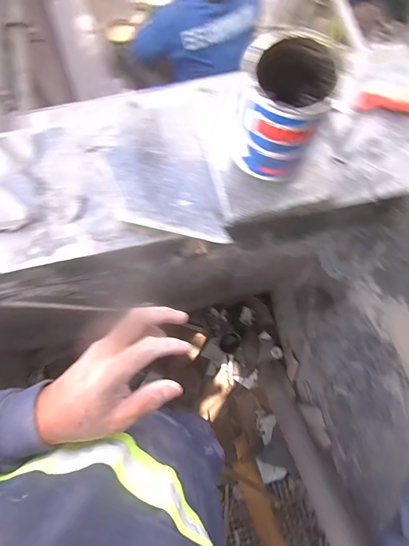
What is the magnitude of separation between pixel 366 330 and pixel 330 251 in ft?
0.676

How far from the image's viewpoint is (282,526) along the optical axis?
1.276 m

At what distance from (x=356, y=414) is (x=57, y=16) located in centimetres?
263.0

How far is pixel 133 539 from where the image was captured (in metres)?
0.222

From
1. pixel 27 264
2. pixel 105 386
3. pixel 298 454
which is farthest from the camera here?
pixel 298 454

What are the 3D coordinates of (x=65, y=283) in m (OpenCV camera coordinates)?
(-0.222, 0.016, 0.491)

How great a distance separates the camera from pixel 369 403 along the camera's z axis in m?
0.768

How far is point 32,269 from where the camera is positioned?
1.289 feet

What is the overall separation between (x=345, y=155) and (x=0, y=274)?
48.4 cm

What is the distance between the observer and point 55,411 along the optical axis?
26.1 cm

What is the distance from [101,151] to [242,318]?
103.8 cm

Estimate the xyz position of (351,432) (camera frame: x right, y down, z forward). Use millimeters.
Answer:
(425, 460, 887)

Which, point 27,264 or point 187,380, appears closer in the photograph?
point 27,264

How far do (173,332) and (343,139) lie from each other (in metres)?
1.113

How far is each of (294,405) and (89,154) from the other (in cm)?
123.4

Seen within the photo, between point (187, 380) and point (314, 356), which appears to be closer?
point (314, 356)

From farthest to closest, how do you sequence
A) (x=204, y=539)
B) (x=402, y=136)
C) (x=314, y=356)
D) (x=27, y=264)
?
(x=314, y=356) > (x=402, y=136) > (x=27, y=264) > (x=204, y=539)

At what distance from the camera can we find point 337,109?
43.8cm

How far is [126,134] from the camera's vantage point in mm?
409

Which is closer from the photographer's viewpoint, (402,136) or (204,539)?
(204,539)

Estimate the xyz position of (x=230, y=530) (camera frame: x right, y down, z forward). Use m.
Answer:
(0.106, 1.050, 1.256)

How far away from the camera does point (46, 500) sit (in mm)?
223

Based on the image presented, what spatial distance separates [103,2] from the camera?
1.810m
